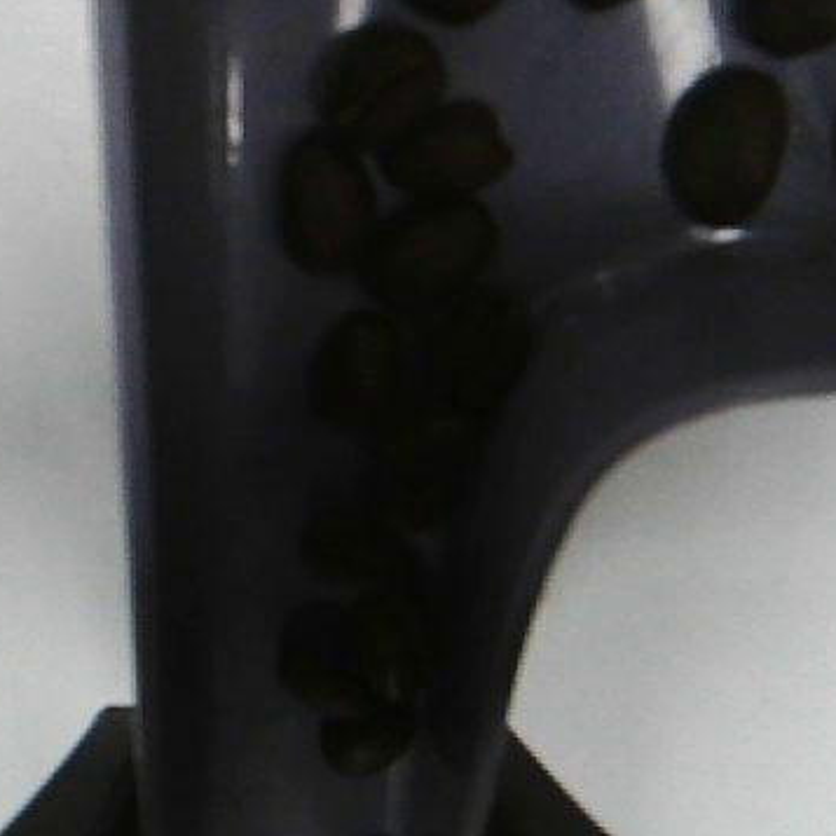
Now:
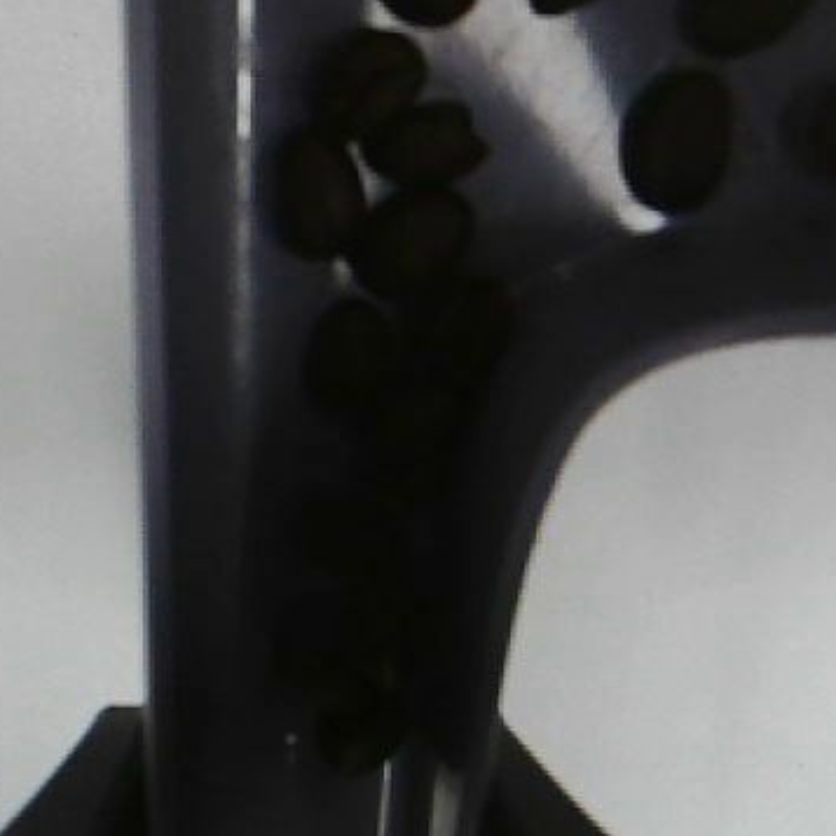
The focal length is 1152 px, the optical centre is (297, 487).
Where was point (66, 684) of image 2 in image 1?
[70, 634]
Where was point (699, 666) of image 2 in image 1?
[822, 628]
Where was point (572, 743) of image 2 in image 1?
[661, 712]
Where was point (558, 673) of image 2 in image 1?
[651, 633]
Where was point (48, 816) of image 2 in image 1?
on the gripper
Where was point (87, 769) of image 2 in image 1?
on the gripper
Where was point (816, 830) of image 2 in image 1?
out of view
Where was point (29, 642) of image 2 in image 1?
[26, 586]
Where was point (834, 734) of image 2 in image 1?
out of view
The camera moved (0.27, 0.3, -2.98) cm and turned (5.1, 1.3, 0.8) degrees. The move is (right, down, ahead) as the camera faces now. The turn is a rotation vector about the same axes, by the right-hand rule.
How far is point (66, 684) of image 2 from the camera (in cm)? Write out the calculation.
Same point in image 1: (70, 634)
Lens distortion: small
With the camera's turn undone = (70, 634) rotated by (-5.1, -1.3, -0.8) degrees = (42, 744)
Parallax in y = 744 - 684 = 60 px
Pixels from centre = 744 - 487 = 257 px
Depth = (focal length · move down - pixels from centre · move ahead) / parallax = (1152 · 0.3 - 257 · (-2.98)) / 60 = (345.6 - (-765.86)) / 60 = 1111.46 / 60 = 18.5 cm
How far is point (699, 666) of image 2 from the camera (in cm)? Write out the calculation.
Same point in image 1: (822, 628)
Lens distortion: small
With the camera's turn undone = (822, 628) rotated by (-5.1, -1.3, -0.8) degrees = (801, 724)
Parallax in x = 801 - 699 = 102 px
Pixels from centre = 801 - 297 = 504 px
Depth = (focal length · move right - pixels from centre · move ahead) / parallax = (1152 · 0.27 - 504 · (-2.98)) / 102 = (311.04 - (-1501.92)) / 102 = 1812.96 / 102 = 17.8 cm
